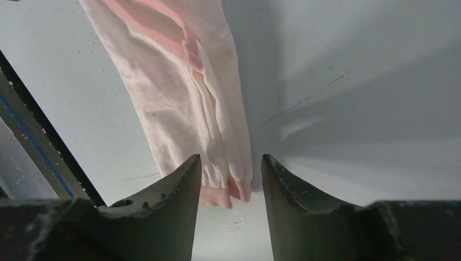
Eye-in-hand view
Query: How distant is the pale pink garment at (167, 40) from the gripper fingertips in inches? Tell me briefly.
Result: 3.1 inches away.
